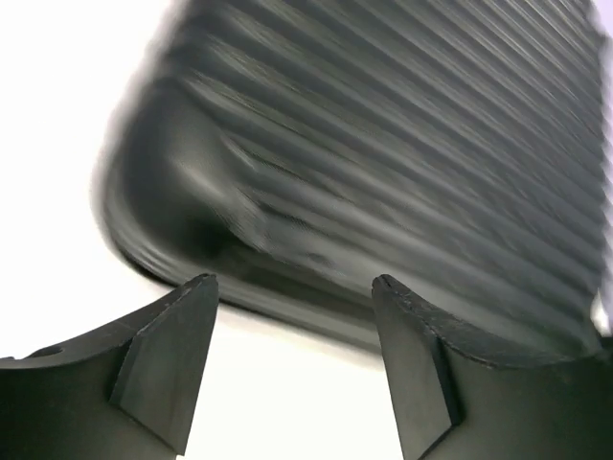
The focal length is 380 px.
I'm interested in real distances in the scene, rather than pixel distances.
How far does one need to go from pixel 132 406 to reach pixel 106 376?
1.4cm

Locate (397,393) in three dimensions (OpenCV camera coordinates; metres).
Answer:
(0.026, 0.046, 0.110)

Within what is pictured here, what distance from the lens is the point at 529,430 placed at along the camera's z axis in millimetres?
50

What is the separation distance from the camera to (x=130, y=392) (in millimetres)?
77

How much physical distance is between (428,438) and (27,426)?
0.074m

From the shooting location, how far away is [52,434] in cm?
5.8

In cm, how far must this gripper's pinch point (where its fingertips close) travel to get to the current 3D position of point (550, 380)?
11.0

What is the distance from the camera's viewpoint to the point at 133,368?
7.8 centimetres

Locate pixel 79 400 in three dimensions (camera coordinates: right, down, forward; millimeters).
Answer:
(-37, 27, 60)

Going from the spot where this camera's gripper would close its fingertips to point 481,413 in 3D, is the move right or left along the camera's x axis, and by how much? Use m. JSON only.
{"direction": "right", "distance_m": 0.033}

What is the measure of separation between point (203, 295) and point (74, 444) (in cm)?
6.8

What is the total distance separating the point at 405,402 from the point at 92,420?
0.245 ft

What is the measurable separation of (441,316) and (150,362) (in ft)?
0.236

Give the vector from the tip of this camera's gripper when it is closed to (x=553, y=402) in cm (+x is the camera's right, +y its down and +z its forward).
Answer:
(3.5, 0.4, -10.5)

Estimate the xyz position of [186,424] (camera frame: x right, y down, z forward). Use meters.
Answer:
(-0.037, 0.056, 0.111)

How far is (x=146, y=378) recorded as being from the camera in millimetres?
84

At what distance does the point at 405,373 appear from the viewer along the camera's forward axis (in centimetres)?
10.0

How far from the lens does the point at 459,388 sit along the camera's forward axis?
0.064m

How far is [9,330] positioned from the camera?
0.615 feet

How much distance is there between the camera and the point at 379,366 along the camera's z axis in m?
0.290
